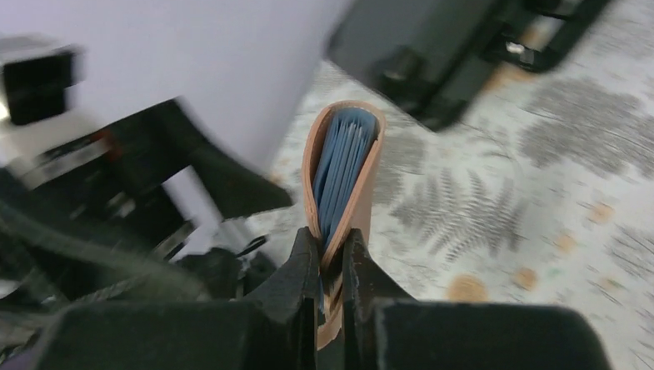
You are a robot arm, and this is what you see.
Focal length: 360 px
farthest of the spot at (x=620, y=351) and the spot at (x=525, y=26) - The spot at (x=525, y=26).
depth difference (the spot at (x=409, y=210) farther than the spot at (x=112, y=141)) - 18 cm.
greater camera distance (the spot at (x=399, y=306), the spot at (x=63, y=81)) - The spot at (x=63, y=81).
